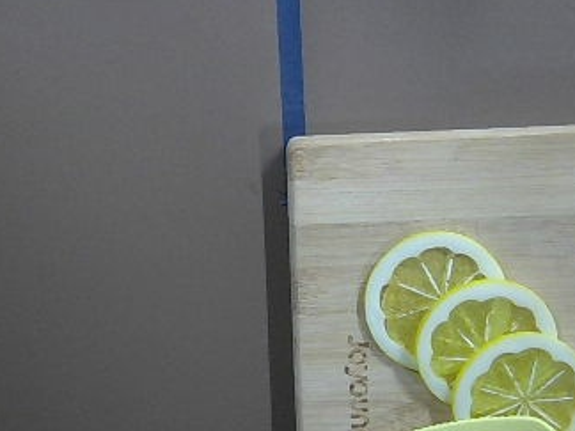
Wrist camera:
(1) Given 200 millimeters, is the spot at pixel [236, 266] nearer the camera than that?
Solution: Nope
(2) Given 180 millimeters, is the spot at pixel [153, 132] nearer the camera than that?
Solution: Nope
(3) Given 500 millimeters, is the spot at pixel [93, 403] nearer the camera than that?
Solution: Yep
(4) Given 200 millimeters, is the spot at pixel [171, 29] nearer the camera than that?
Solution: Nope
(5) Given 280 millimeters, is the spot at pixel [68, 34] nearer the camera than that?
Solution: Nope
